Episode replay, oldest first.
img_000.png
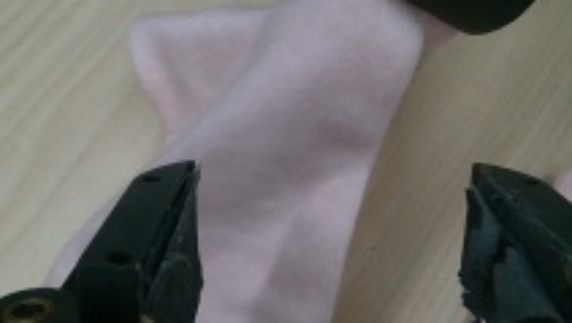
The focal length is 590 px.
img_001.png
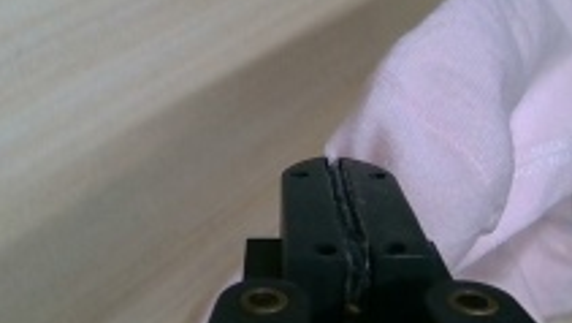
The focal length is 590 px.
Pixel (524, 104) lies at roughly 18.1 cm from the camera.
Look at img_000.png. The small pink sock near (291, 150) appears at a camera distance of 11.4 cm.
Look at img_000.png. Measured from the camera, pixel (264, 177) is 11.3 cm away.
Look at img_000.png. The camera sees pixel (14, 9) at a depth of 20.6 cm.
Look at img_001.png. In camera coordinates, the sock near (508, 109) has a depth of 16.6 cm.
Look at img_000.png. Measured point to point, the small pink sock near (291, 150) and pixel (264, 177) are 0.7 cm apart.
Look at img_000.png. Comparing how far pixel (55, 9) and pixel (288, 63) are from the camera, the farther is pixel (55, 9).
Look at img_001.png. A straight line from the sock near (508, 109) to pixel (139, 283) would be 11.3 cm long.
